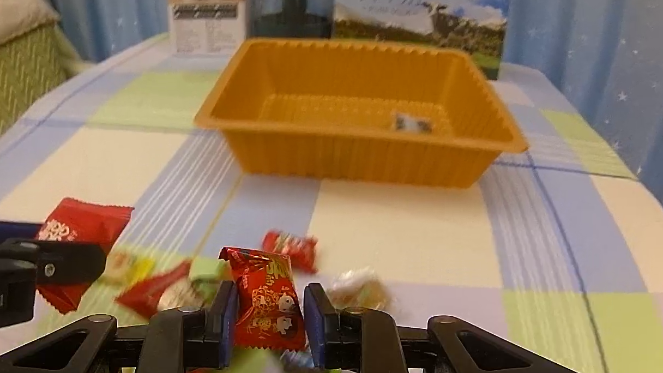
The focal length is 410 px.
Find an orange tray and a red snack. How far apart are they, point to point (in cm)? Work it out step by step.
Orange tray: pixel (294, 106), depth ≈ 46.5 cm
Red snack: pixel (300, 249), depth ≈ 26.8 cm
Offset in the image plane ≈ 13.9 cm
Depth offset = 46.5 - 26.8 = 19.7 cm
Total distance = sqrt(offset in the image plane^2 + depth offset^2) = sqrt(13.9^2 + 19.7^2) = 24.1 cm
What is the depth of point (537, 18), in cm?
63.0
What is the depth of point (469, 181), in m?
0.33
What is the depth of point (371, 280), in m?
0.25
